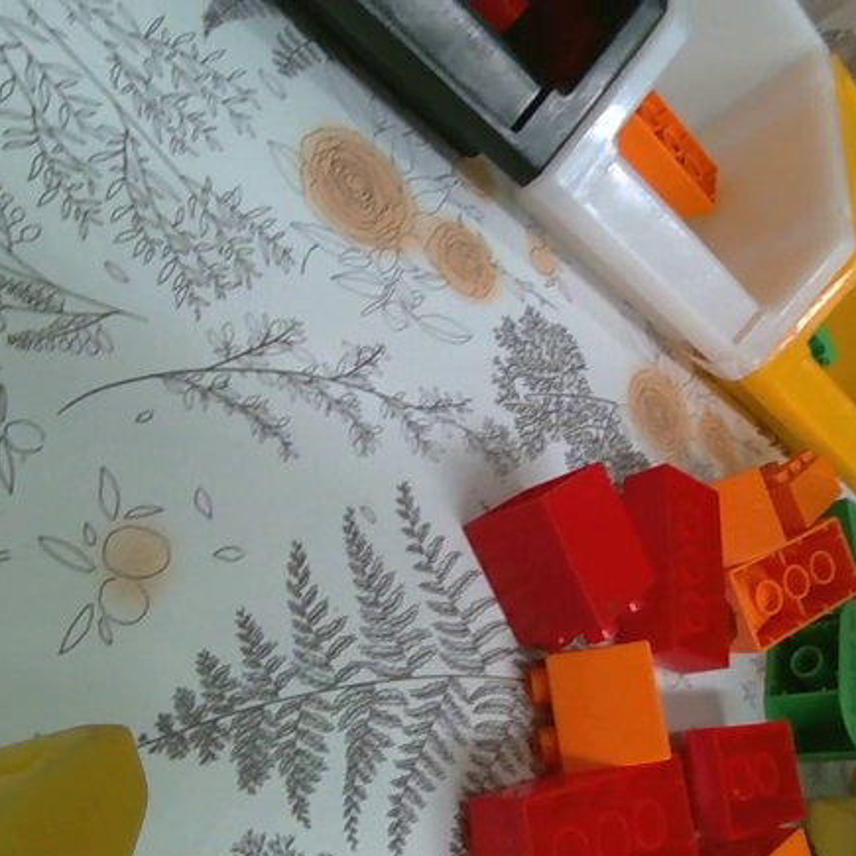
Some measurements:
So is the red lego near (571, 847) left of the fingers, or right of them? Right.
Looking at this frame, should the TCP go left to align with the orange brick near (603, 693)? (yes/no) No.
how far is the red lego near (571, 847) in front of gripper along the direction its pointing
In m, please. 0.055 m.
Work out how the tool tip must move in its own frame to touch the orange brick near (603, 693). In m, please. Right 0.024 m / down 0.071 m / forward 0.090 m.
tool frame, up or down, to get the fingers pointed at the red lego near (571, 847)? Down.
